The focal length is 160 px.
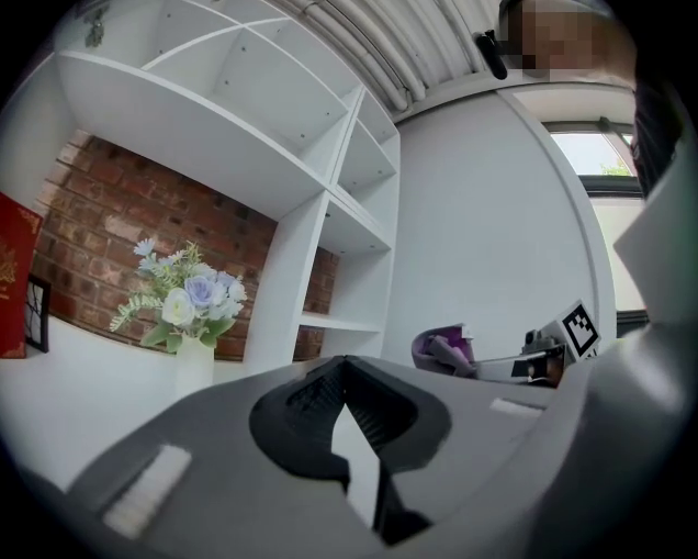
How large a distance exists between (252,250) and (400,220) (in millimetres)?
779

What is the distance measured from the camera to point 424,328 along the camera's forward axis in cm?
66.2

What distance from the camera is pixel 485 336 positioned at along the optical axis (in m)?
0.498

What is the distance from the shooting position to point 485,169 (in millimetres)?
621

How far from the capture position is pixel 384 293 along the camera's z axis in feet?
1.529

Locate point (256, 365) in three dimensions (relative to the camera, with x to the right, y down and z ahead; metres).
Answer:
(-0.202, 0.188, 0.311)

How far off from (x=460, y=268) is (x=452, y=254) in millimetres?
76

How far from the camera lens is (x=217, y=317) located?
0.710ft

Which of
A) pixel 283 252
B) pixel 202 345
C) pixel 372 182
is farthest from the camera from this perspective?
pixel 372 182

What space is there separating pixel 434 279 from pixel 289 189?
2.165ft

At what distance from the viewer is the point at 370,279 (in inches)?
20.17

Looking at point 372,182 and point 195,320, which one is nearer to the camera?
point 195,320

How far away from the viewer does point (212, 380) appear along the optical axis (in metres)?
0.229

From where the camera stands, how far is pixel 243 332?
1.476 ft

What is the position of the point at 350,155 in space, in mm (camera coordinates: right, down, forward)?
(7, -459, 527)

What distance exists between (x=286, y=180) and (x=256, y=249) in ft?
0.914

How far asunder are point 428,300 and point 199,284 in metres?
0.752

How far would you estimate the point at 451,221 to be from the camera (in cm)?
70.0

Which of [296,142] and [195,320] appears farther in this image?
[296,142]

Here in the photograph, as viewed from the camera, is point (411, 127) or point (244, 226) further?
point (411, 127)

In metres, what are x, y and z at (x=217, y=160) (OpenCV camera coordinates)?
(-0.262, -0.237, 0.234)

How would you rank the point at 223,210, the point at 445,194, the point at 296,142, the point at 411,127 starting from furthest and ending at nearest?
the point at 411,127, the point at 445,194, the point at 296,142, the point at 223,210

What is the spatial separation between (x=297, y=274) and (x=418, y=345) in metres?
0.230
